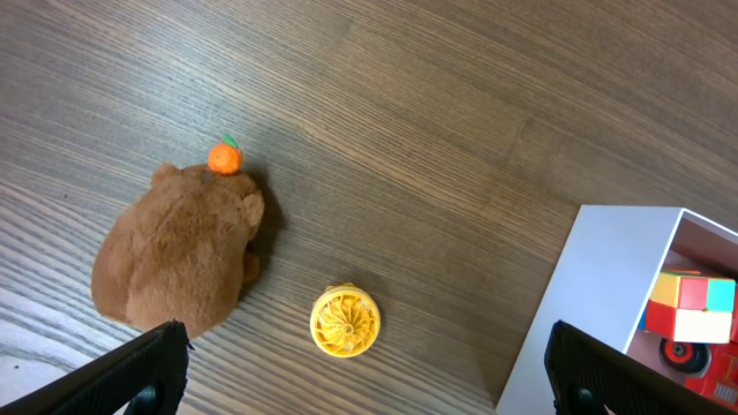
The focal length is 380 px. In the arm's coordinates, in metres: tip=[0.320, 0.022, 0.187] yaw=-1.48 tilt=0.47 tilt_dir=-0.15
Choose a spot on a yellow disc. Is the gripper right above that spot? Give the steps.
Yellow disc: pixel (344, 317)
Where the gripper would land: (337, 251)
Gap right in the image: about 0.004 m
Gap up in the image: about -0.045 m
Image right, in the arm's axes = (cos(yaw), sin(yaw)) = (cos(-1.48), sin(-1.48)) = (0.091, -0.996)
Image up, in the arm's axes = (-sin(yaw), cos(yaw)) = (0.996, 0.091)
Move = gap right * image right + gap up * image up = 0.004 * (0.091, -0.996) + (-0.045) * (0.996, 0.091) = (-0.044, -0.008) m
New position = tip + move = (0.320, 0.022) + (-0.044, -0.008) = (0.276, 0.014) m
Length of the move = sqrt((-0.044)^2 + (-0.008)^2) = 0.045 m
Lined up (within 0.02 m)? 0.045 >= 0.02, so no
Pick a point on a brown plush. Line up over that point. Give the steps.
Brown plush: pixel (175, 269)
Where the gripper would land: (337, 251)
Gap right in the image: about -0.089 m
Gap up in the image: about 0.000 m
Image right, in the arm's axes = (cos(yaw), sin(yaw)) = (cos(-1.48), sin(-1.48)) = (0.091, -0.996)
Image up, in the arm's axes = (-sin(yaw), cos(yaw)) = (0.996, 0.091)
Move = gap right * image right + gap up * image up = -0.089 * (0.091, -0.996) + 0.000 * (0.996, 0.091) = (-0.008, 0.089) m
New position = tip + move = (0.320, 0.022) + (-0.008, 0.089) = (0.312, 0.111) m
Length of the move = sqrt((-0.008)^2 + 0.089^2) = 0.089 m
Lined up before the move (within 0.02 m)? 0.089 >= 0.02, so no
